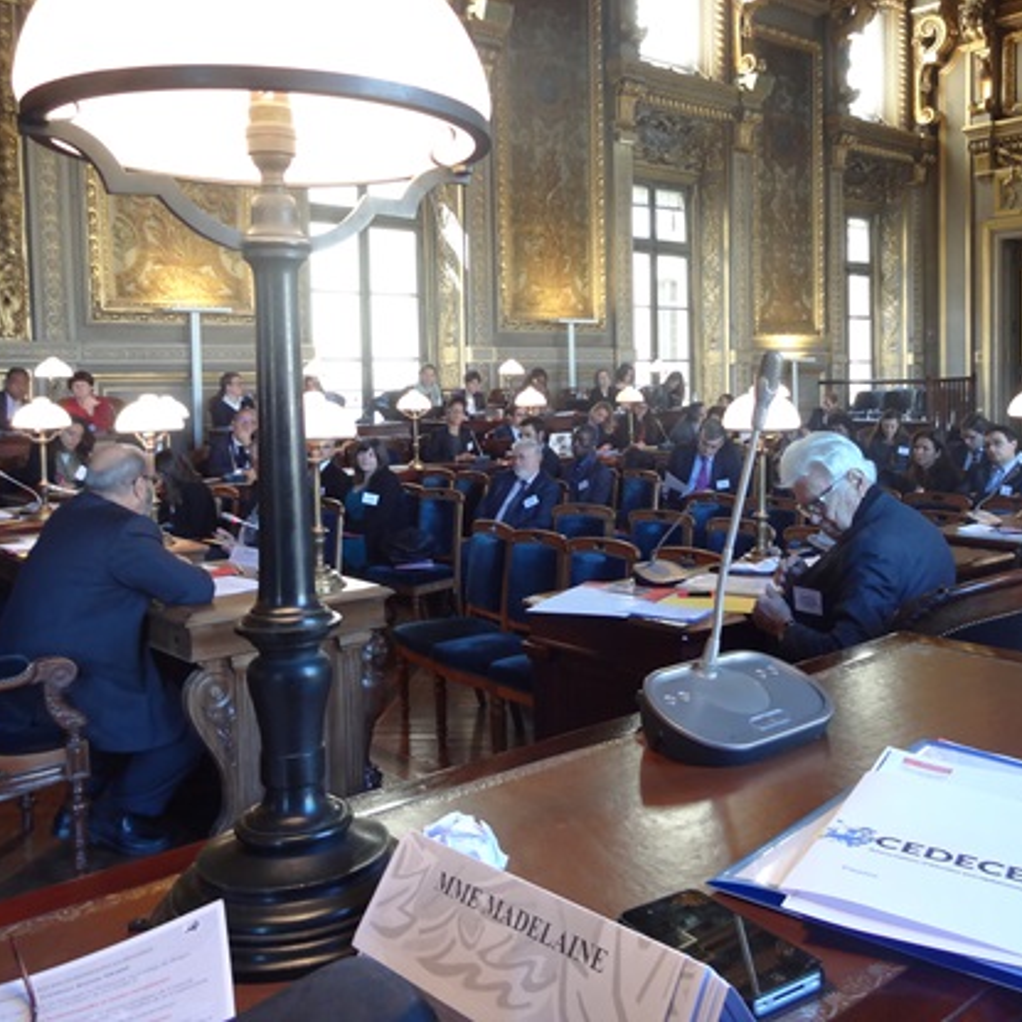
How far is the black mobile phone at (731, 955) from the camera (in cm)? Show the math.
Edge pixels: (657, 898), (803, 1003)
Actual size across the line of sight ≈ 12.4 cm
Size in the image = √((803 − 657)² + (1003 − 898)²) = 180 px
Focal length ≈ 1070 px
Distance = focal length × actual size / size in the image = 1070 × 12.4 / 180 = 73.7 cm
